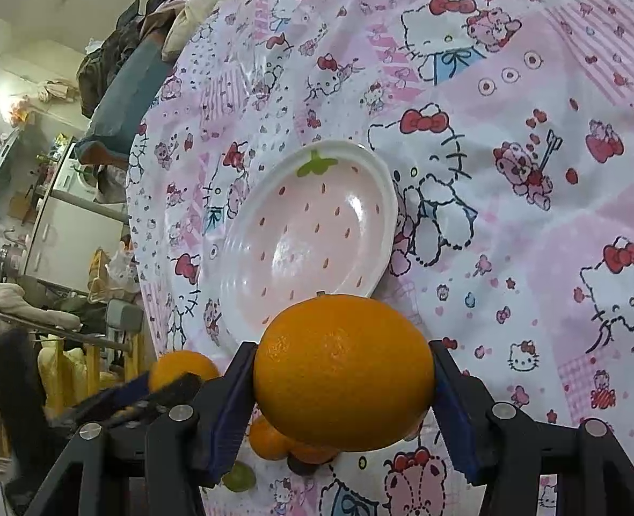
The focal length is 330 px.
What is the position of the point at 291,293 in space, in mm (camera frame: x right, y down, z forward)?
(-23, 32, 295)

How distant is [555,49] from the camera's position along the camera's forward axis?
159mm

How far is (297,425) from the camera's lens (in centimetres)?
8.8

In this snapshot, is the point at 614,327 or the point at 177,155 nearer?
the point at 614,327

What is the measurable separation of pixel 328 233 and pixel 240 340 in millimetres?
120

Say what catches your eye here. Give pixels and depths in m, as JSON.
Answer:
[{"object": "plate", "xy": [310, 234], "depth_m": 0.305}, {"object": "pink cartoon-cat tablecloth", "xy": [570, 229], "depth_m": 0.156}]

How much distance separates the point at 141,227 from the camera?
1.708 ft

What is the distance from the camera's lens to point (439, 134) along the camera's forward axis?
0.220m

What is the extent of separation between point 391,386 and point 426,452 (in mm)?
123

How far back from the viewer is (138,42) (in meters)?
0.688

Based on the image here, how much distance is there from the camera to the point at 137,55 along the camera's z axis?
64.0 centimetres

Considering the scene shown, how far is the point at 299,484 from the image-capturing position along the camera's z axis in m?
0.222

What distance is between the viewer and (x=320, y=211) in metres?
0.306

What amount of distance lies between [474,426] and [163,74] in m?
0.899

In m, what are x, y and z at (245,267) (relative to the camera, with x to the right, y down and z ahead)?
(-0.073, 0.009, 0.335)

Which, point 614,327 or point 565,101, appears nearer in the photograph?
point 614,327

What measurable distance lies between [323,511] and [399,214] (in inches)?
9.17
